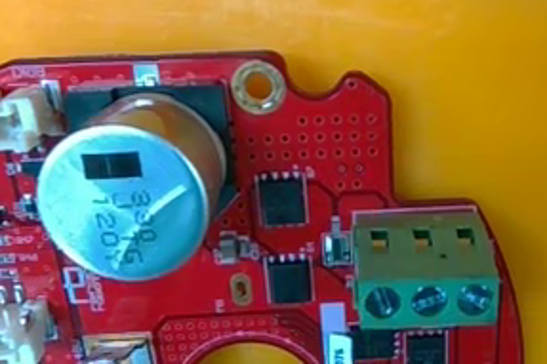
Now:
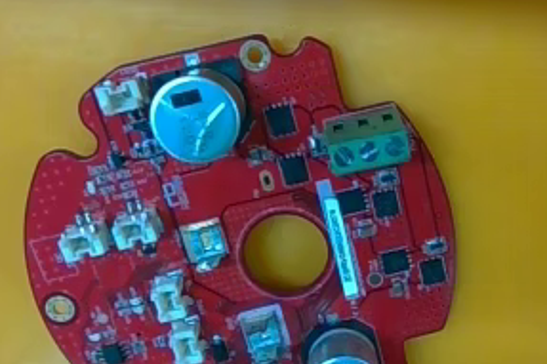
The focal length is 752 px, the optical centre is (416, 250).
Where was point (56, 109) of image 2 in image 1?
out of view
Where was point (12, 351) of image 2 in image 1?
out of view
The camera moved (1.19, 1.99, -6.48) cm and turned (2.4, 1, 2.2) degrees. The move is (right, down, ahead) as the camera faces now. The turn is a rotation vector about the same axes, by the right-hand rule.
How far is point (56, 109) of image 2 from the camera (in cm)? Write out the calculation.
Match in image 1: out of view, so can't triangulate
Estimated depth ≈ 16.0 cm
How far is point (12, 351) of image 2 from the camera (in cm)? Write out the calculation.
Match in image 1: out of view, so can't triangulate
Estimated depth ≈ 18.3 cm
